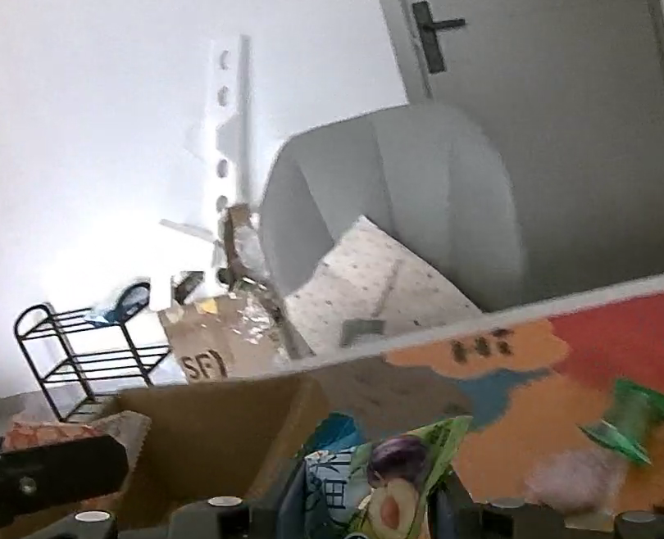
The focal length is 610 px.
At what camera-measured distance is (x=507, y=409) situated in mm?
431

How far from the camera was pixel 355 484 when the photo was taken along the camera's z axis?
0.408 feet

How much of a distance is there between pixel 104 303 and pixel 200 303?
1.253 feet

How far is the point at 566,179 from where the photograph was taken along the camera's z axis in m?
1.913

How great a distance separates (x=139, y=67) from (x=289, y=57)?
52.8cm

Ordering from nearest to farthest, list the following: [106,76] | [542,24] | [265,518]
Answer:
1. [265,518]
2. [542,24]
3. [106,76]

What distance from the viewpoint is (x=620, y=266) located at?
198.5 centimetres

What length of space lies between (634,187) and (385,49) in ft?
3.077

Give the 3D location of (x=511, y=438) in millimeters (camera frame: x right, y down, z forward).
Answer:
(123, 115, 397)

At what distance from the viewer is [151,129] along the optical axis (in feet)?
6.684

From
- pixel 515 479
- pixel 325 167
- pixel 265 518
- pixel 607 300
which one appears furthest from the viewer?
pixel 325 167

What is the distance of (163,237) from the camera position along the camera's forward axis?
1896 mm

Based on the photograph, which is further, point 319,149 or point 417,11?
point 417,11

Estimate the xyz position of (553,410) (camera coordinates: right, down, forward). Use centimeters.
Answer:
(15.8, 10.0, 41.1)

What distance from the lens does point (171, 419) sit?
39.3 cm

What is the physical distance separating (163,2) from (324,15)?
1.811 ft

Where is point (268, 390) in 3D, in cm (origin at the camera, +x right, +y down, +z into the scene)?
(-3.9, 7.2, 36.3)

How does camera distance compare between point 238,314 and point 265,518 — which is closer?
point 265,518

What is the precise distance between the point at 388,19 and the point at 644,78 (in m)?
0.849

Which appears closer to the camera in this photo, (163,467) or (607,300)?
(163,467)

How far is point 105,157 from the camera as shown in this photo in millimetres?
2097

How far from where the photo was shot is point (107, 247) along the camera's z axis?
7.269ft

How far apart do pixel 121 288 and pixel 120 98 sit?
669mm
